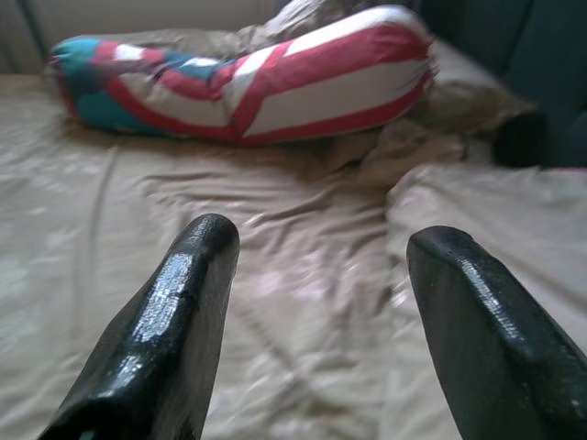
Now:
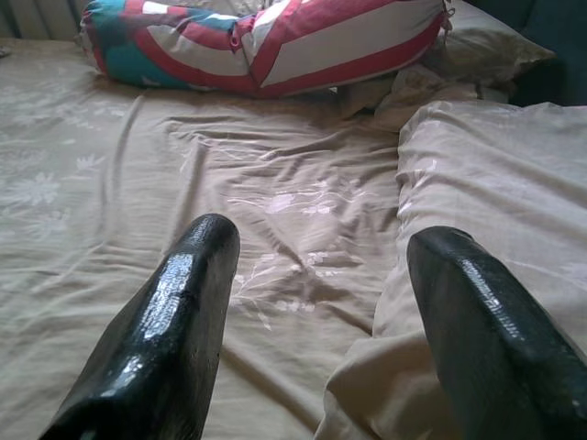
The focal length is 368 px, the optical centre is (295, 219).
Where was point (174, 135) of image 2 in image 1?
[153, 198]
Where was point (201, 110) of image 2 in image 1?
[180, 163]
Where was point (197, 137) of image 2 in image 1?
[178, 201]
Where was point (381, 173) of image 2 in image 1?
[370, 240]
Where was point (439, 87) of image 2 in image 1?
[425, 139]
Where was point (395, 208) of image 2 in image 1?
[389, 288]
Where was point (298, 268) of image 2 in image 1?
[292, 378]
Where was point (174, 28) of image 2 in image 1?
[150, 77]
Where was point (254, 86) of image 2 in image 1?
[235, 136]
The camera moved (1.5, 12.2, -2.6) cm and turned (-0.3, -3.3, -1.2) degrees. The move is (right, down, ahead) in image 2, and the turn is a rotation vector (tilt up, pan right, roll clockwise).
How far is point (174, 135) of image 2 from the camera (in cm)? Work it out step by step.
Same point in image 1: (153, 198)
Lens distortion: small
Without the rotation = (153, 198) rotated by (0.3, 3.3, 1.2) degrees = (177, 194)
Parallax in y = 194 - 135 = 59 px
Pixels from centre = 194 - 219 = -25 px
Depth = (focal length · move down - pixels from centre · move ahead) / parallax = (368 · 12.2 - (-25) · (-2.6)) / 59 = (4489.6 - 65) / 59 = 4424.6 / 59 = 75.0 cm
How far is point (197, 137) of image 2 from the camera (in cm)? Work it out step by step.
Same point in image 1: (178, 201)
Lens distortion: small
Without the rotation = (178, 201) rotated by (0.3, 3.3, 1.2) degrees = (201, 197)
Parallax in y = 197 - 137 = 60 px
Pixels from centre = 197 - 219 = -22 px
Depth = (focal length · move down - pixels from centre · move ahead) / parallax = (368 · 12.2 - (-22) · (-2.6)) / 60 = (4489.6 - 57.2) / 60 = 4432.4 / 60 = 73.9 cm
